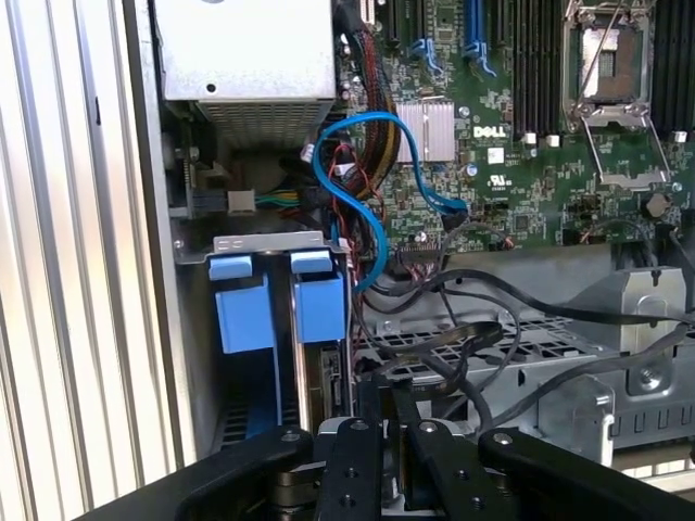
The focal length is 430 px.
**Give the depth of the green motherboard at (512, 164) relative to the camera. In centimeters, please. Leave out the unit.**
33.6

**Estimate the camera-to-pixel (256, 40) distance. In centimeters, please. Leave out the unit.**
15.5

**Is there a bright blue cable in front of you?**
Yes, a bright blue cable curves through the middle of the view.

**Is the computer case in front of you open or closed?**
The computer case is open, with its inside parts exposed.

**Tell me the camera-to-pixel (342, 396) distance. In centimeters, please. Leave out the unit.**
19.6

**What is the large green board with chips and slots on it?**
A computer motherboard.

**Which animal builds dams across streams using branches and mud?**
A beaver.

